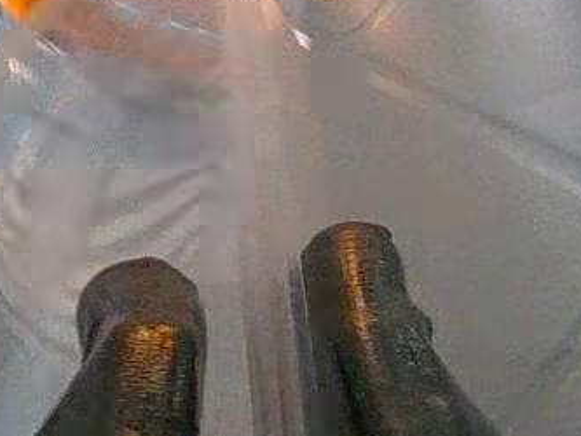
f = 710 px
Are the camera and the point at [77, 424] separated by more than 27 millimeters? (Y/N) Y
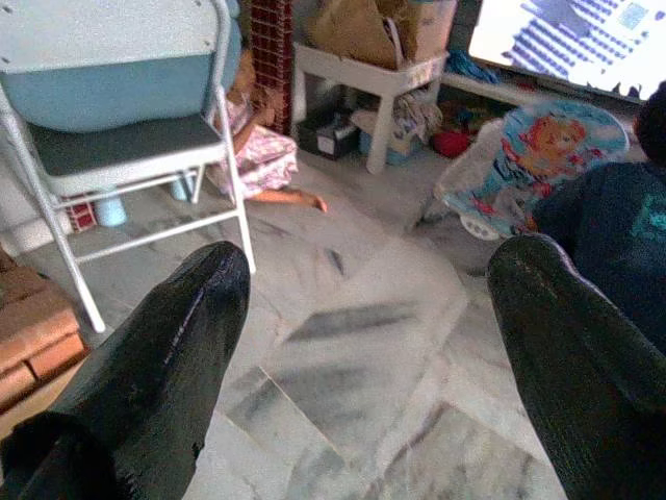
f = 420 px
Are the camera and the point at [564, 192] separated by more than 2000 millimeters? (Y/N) N
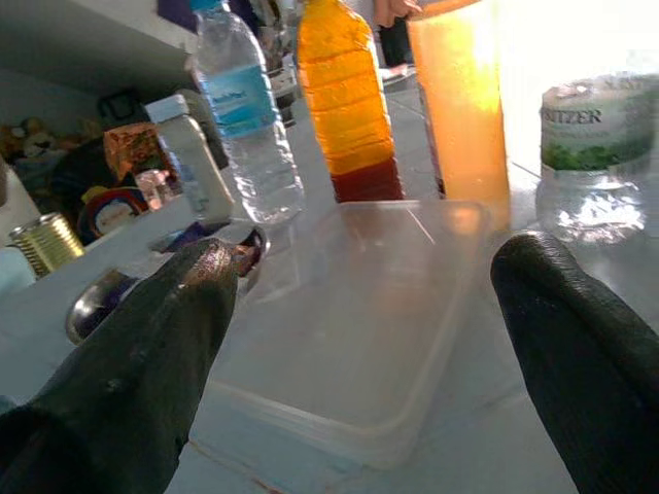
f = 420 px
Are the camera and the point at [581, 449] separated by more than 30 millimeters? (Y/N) Y
